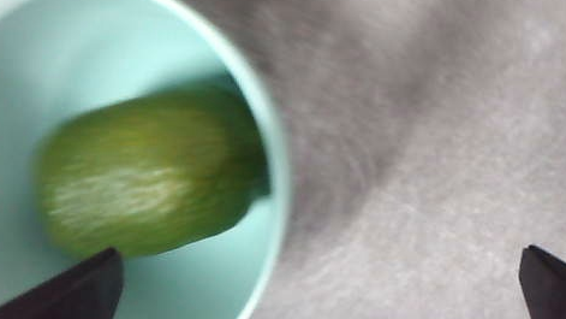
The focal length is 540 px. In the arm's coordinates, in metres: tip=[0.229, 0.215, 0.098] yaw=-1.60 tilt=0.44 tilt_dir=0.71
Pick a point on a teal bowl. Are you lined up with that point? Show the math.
Teal bowl: at (61, 46)
Where the gripper would land: (383, 209)
Offset right in the picture ~ -0.095 m
Offset up in the picture ~ 0.054 m
Picture right, in the arm's axes = (cos(yaw), sin(yaw)) = (cos(-1.60), sin(-1.60)) = (-0.029, -1.000)
Picture up, in the arm's axes = (-sin(yaw), cos(yaw)) = (1.000, -0.029)
Move = offset right * picture right + offset up * picture up = -0.095 * (-0.029, -1.000) + 0.054 * (1.000, -0.029) = (0.057, 0.093) m
Target = tip + move = (0.229, 0.215) + (0.057, 0.093) = (0.286, 0.308) m
Length of the move = sqrt(0.057**2 + 0.093**2) = 0.109 m
Lined up (within 0.02 m)? 0.109 >= 0.02, so no
